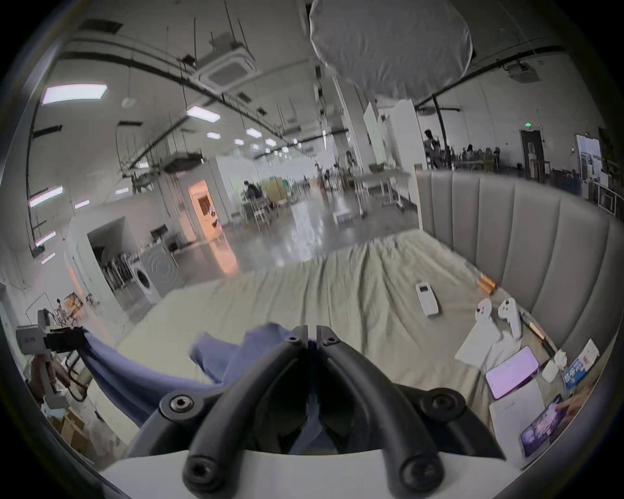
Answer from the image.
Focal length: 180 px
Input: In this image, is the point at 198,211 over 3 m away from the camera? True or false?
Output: True.
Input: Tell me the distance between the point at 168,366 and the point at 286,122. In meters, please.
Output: Roughly 8.79 m.
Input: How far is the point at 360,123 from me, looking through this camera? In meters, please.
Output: Roughly 4.77 m.
